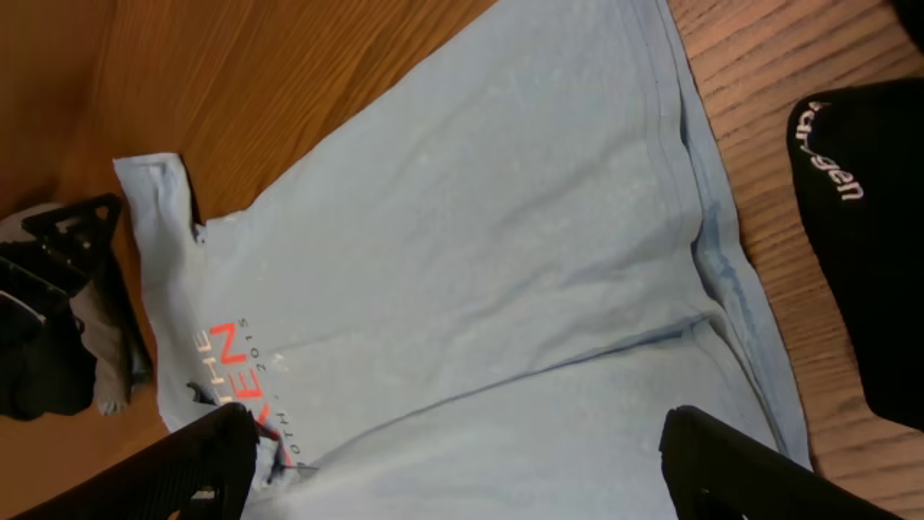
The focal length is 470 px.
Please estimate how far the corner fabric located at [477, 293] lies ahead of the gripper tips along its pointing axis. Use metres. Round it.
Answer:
0.19 metres
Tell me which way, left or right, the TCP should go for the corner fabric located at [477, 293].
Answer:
Right
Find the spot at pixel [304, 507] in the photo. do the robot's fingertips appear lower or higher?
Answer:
Higher
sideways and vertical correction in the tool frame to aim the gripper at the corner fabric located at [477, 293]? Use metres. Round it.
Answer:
Right: 0.01 metres / down: 0.07 metres
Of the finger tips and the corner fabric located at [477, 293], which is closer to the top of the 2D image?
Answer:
The corner fabric located at [477, 293]
